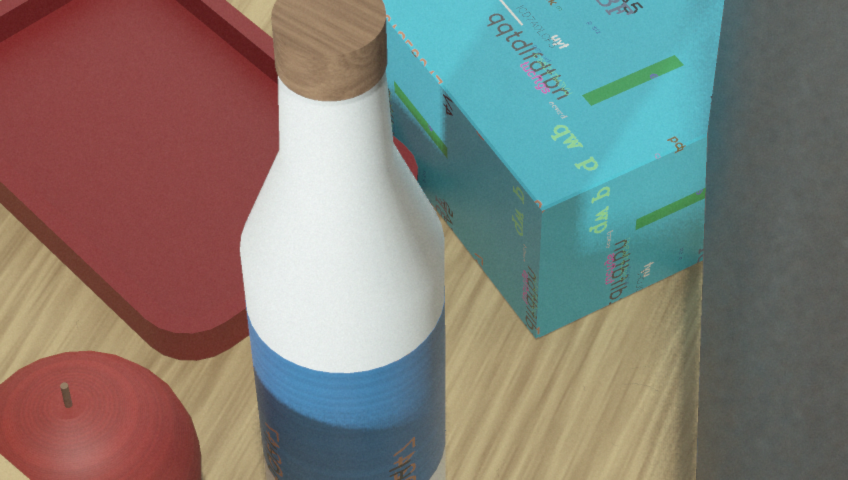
From the lens, the bottle at (343,266) is about 62 centimetres away.
From the lens, the spot at (759,451) is about 41 centimetres away.
From the lens, the spot at (649,64) is about 78 centimetres away.
From the lens, the spot at (374,403) is about 66 centimetres away.
From the lens, the spot at (209,185) is about 84 centimetres away.
From the lens, the spot at (613,148) is about 76 centimetres away.
Of the spot at (88,411) and the spot at (839,242), the camera is farther from the spot at (88,411).
